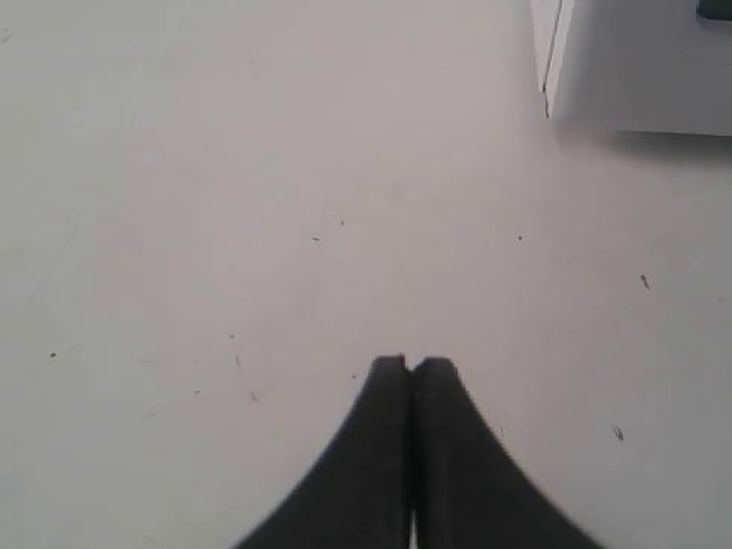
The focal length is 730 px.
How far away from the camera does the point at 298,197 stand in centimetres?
34.3

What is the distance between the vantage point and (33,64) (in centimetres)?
42.1

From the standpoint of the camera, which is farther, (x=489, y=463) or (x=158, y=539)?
(x=158, y=539)

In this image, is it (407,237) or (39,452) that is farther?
(407,237)

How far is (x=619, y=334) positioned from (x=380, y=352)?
94mm

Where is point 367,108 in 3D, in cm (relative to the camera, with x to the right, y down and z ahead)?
(0.1, -9.0, 39.3)

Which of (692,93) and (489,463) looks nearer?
(489,463)

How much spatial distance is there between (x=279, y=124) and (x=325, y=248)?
9.6 centimetres

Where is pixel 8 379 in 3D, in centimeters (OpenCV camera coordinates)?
(-12.7, 3.7, 27.5)

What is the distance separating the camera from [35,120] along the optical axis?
15.15 inches

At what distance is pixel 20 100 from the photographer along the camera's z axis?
1.301ft

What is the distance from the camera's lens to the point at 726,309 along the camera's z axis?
295 mm

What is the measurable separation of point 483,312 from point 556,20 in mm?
149

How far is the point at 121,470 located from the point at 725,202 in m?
0.283

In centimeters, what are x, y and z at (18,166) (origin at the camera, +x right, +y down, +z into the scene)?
(-16.5, -5.2, 35.9)

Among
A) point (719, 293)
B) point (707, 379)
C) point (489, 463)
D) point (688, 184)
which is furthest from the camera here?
point (688, 184)

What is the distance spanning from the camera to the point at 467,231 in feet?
1.069

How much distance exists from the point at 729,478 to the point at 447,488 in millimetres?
203

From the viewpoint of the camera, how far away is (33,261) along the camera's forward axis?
315 millimetres

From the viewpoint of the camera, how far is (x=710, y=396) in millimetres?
266

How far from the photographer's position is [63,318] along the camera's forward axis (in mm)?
294

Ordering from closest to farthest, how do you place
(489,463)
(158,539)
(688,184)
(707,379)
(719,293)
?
1. (489,463)
2. (158,539)
3. (707,379)
4. (719,293)
5. (688,184)

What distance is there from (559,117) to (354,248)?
0.121 meters
